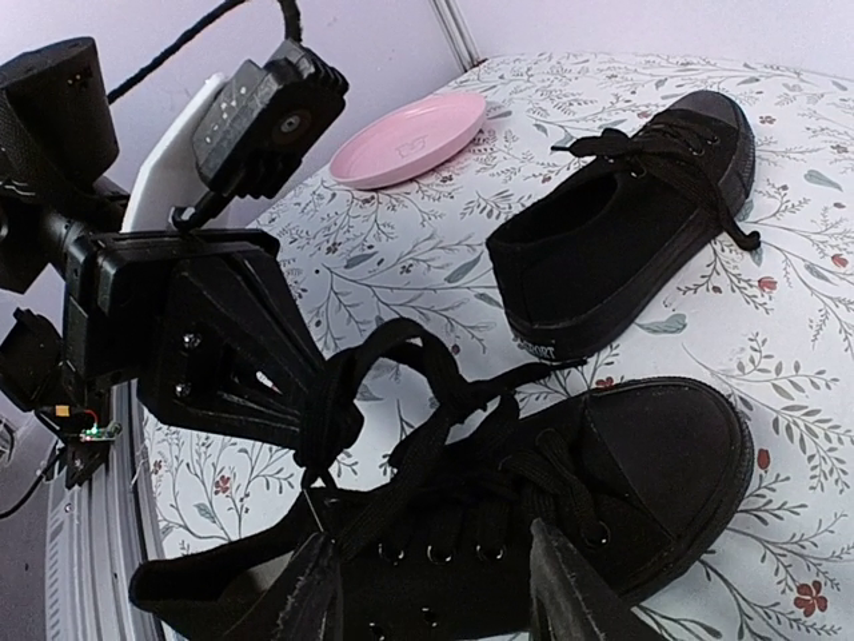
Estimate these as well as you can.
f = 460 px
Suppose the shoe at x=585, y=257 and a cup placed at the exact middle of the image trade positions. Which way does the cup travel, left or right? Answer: Right
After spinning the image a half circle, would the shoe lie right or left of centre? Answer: Left
